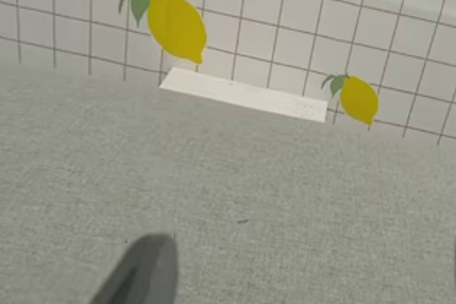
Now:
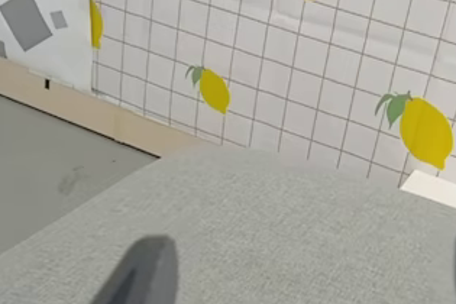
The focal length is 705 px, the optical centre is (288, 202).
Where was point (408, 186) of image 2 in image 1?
[169, 84]
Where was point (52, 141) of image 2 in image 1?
out of view
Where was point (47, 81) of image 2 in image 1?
out of view
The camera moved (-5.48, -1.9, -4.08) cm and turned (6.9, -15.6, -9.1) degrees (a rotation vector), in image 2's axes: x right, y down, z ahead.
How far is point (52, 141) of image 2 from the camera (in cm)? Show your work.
Match in image 1: out of view, so can't triangulate
Estimated depth ≈ 122.9 cm
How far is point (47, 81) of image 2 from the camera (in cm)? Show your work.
Match in image 1: out of view, so can't triangulate
Estimated depth ≈ 123.6 cm
